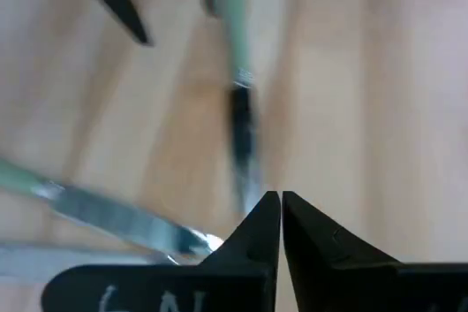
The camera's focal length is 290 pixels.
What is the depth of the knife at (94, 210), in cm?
15.4
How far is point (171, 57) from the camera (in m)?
0.209
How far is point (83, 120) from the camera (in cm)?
18.8
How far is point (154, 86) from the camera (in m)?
0.199
